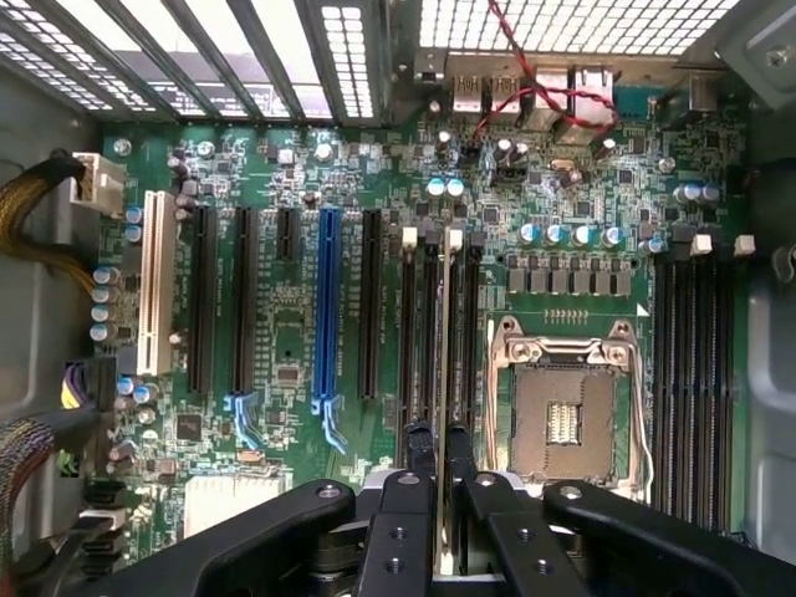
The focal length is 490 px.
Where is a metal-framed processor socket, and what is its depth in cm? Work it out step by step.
Position in the image: (567, 411)
Endpoints: (486, 404), (642, 407)
Size in the image = √((642 − 486)² + (407 − 404)²) = 156 px
True size ≈ 7.5 cm
Distance = focal length × true size / size in the image = 490 × 7.5 / 156 = 23.6 cm
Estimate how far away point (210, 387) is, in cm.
23.6
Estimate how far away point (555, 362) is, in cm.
23.6
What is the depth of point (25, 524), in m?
0.213
